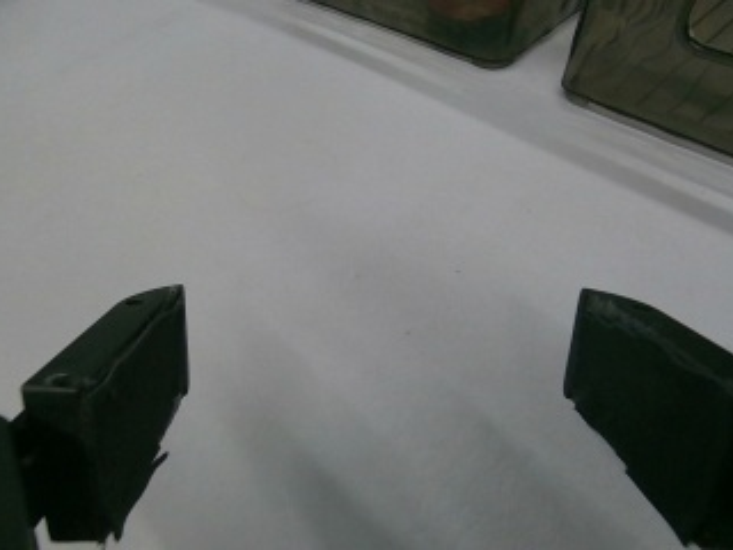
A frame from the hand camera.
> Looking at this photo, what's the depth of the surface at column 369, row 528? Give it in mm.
111 mm.
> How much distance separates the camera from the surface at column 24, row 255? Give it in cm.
17.0 cm.
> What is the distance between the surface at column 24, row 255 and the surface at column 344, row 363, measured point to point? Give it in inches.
5.0 in.
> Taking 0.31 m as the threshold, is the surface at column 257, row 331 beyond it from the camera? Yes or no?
No.
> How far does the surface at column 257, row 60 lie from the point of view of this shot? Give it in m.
0.239 m.
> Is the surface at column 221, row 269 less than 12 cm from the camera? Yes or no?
No.
